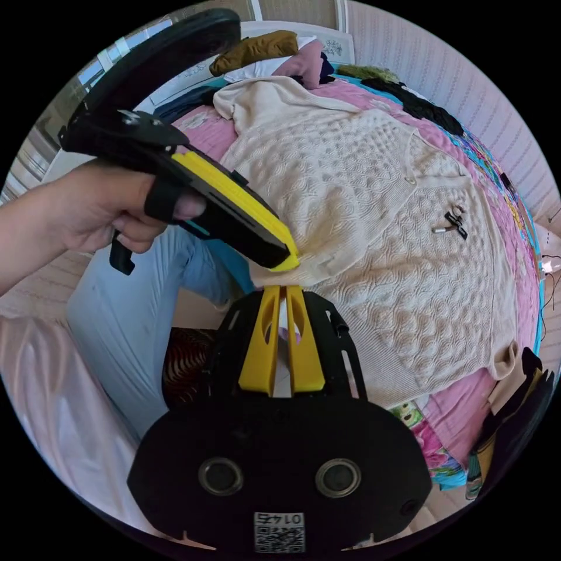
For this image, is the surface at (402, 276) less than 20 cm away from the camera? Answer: yep
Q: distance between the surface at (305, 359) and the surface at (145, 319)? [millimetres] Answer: about 239 mm
